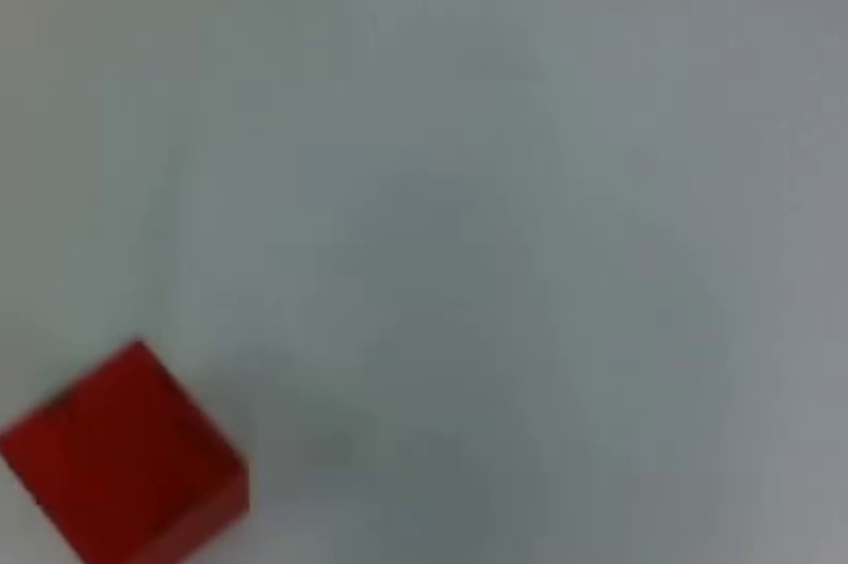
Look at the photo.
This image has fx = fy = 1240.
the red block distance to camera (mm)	323
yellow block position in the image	Yellow block not found.
